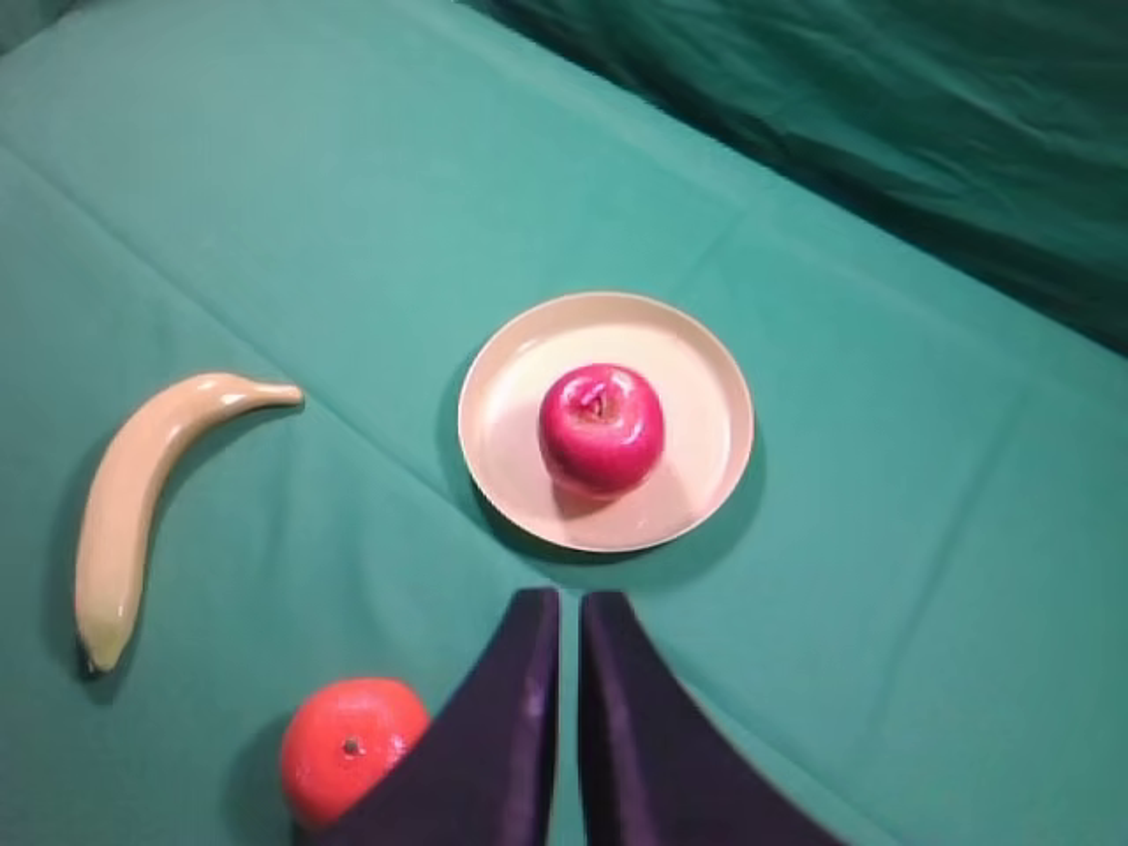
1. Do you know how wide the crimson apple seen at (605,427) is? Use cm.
Approx. 7.1 cm.
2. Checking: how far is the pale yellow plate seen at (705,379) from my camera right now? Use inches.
Approx. 22.4 in.
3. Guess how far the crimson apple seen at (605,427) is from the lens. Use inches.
Approx. 18.9 in.
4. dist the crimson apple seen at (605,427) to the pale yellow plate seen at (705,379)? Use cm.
Approx. 11.7 cm.
